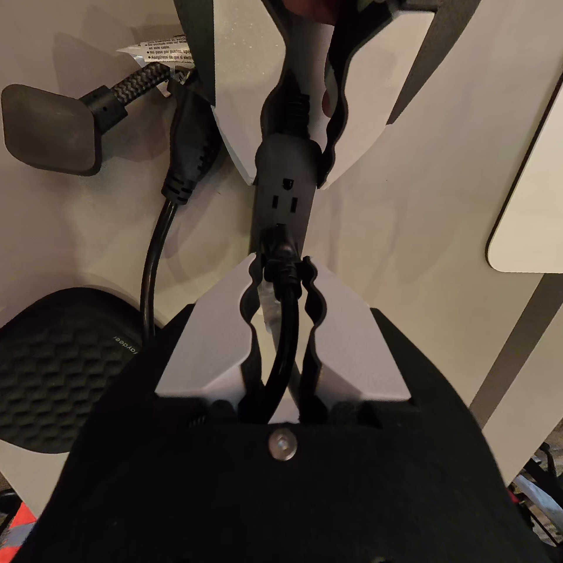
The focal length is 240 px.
Roughly how far is the spot at x=58, y=8 from the spot at x=335, y=71 in the actual scene? Round it.
15 cm
Roughly how far is the spot at x=534, y=560 from the spot at x=270, y=95 in the actual scene? Round it.
15 cm
Roughly how far is the spot at x=537, y=516 from the spot at x=54, y=423 in the actual scene? Round it.
385 cm
Of the two, the spot at x=537, y=516 and the spot at x=54, y=423, which is closest to the camera?
the spot at x=54, y=423
Does the spot at x=58, y=8 lie farther from the camera than the spot at x=534, y=560? Write 1 for yes and 0 for no.
1
